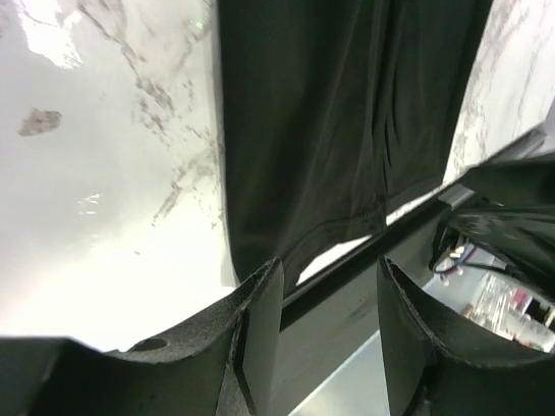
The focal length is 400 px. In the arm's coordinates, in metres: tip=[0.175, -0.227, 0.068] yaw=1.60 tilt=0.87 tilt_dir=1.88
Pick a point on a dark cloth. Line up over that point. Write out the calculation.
Dark cloth: at (347, 64)
Going straight down, the gripper lands at: (225, 201)
Error right in the image ≈ 0.073 m
Error up in the image ≈ 0.046 m
Image right, in the arm's axes = (cos(yaw), sin(yaw)) = (cos(1.60), sin(1.60)) = (-0.029, 1.000)
Image up, in the arm's axes = (-sin(yaw), cos(yaw)) = (-1.000, -0.029)
Move = error right · image right + error up · image up = 0.073 · (-0.029, 1.000) + 0.046 · (-1.000, -0.029) = (-0.048, 0.072) m
Target = tip + move = (0.175, -0.227) + (-0.048, 0.072) = (0.127, -0.155) m
Distance to move = √((-0.048)² + 0.072²) = 0.087 m
Lined up before the move (within 0.02 m)? 0.087 ≥ 0.02, so no
